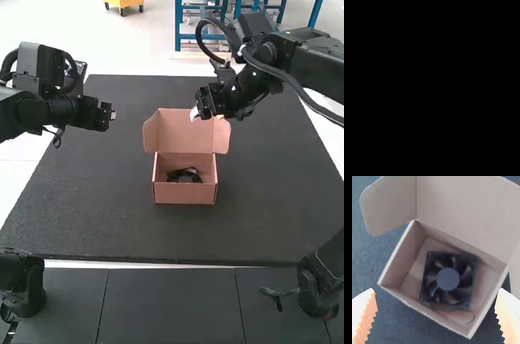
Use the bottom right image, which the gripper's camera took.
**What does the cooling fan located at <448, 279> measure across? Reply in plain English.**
The width of the cooling fan located at <448, 279> is 0.091 m.

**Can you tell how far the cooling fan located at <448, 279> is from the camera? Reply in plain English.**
From the lens, the cooling fan located at <448, 279> is about 0.340 m away.

